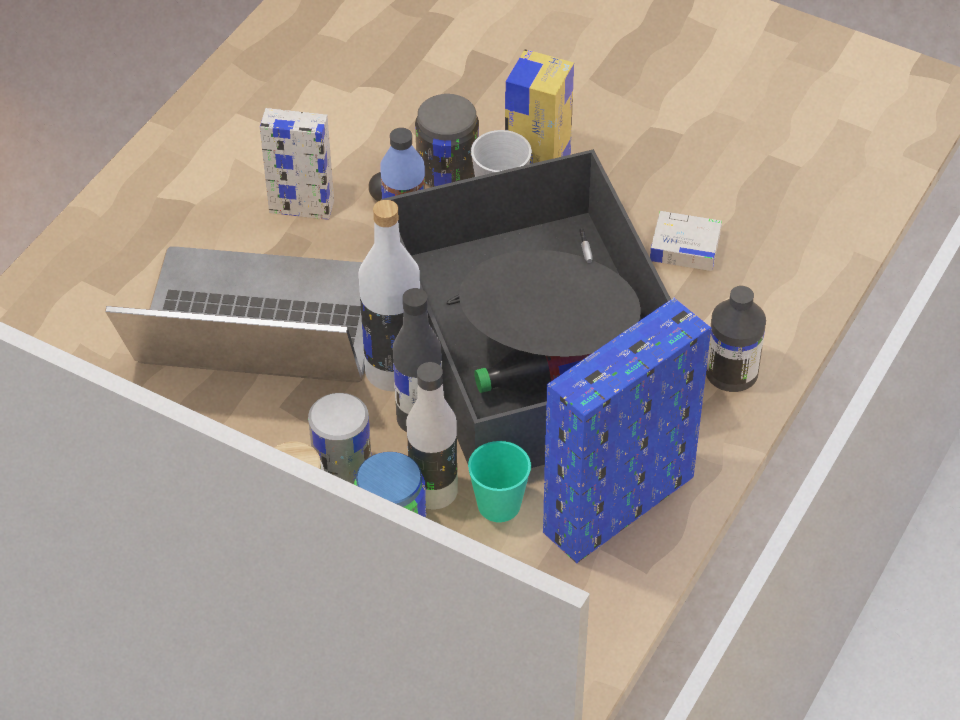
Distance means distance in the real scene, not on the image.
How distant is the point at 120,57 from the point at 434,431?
1.855m

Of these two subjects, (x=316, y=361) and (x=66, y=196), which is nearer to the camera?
(x=316, y=361)

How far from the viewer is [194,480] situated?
2.362 metres

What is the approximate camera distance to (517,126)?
2952 millimetres

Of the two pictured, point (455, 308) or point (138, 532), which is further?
point (455, 308)

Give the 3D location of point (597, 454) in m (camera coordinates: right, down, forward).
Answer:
(0.135, 0.109, 2.496)

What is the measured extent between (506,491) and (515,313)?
263 mm

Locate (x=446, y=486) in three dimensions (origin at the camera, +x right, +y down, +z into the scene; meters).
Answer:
(-0.041, 0.156, 2.663)

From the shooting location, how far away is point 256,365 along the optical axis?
2.800 m

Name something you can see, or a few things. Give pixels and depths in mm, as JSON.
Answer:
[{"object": "plate", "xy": [548, 302], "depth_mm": 2784}, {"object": "bottle", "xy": [384, 294], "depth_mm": 2670}]

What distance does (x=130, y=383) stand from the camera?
232.4 centimetres

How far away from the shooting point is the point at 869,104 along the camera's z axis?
3158 mm

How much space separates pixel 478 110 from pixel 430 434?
28.81 inches

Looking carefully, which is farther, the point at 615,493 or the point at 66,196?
the point at 66,196

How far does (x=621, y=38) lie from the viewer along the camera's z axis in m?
3.252

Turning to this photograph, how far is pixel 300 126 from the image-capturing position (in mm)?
2893

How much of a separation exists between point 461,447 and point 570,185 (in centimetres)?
43.5

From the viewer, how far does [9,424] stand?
249.8 centimetres
